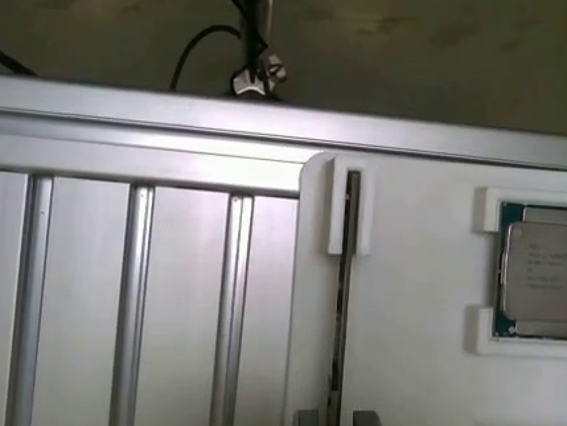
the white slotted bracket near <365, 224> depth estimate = 184 mm.
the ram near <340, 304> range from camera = 197 mm.
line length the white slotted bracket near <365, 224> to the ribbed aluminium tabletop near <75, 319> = 121 mm.
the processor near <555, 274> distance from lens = 196 mm.
